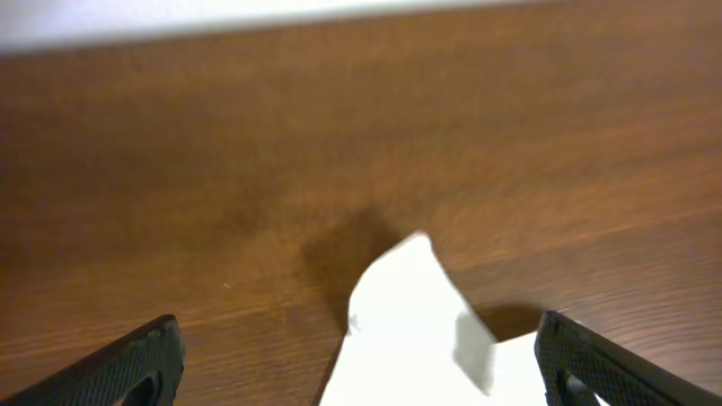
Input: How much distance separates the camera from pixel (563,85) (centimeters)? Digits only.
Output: 21.8
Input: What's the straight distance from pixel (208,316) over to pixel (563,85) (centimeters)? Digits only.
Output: 23.5
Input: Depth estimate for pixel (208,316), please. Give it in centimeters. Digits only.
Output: 17.4
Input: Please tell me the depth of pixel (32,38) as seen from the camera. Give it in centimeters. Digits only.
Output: 18.9
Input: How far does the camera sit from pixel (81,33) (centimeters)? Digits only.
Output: 19.2
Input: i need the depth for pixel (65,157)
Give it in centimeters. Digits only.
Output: 18.1
